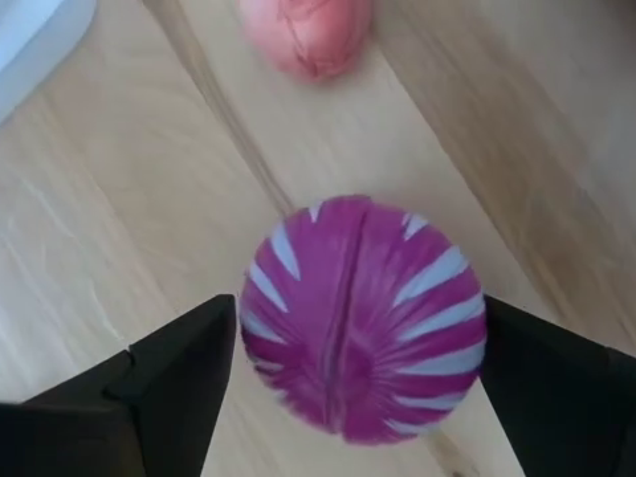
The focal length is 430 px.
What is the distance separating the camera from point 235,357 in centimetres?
13.3

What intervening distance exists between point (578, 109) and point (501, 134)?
1.7 cm

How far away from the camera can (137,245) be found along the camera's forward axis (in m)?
0.14

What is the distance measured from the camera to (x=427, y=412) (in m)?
0.08

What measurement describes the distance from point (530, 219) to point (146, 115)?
0.11 meters

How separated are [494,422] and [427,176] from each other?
6.8 cm

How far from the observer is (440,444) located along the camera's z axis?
0.12 m

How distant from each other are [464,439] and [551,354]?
0.183 ft

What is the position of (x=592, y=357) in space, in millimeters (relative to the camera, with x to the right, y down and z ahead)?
(46, 20, 71)

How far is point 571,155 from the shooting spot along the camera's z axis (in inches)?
4.01

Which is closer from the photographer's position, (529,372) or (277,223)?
(529,372)

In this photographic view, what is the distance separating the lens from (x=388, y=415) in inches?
3.27

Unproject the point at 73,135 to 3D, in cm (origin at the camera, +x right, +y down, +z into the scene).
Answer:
(-7.9, -3.3, 13.7)

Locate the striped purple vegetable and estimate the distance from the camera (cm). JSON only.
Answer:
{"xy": [363, 314], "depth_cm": 8.0}

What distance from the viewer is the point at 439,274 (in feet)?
0.27

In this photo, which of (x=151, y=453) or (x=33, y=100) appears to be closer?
(x=151, y=453)

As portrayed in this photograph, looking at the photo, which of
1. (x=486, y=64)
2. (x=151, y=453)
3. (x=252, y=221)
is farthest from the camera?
(x=252, y=221)

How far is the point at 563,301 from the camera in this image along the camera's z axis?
0.349 ft
